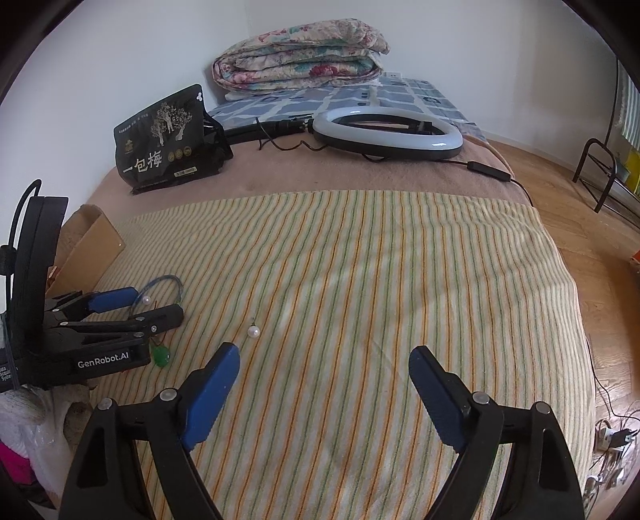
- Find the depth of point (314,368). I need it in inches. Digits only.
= 5.8
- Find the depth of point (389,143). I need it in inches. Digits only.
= 10.6
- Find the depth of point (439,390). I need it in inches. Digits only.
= 2.9
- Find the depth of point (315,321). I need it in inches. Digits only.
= 6.6
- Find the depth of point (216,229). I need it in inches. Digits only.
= 9.5
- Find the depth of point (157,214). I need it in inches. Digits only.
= 11.2
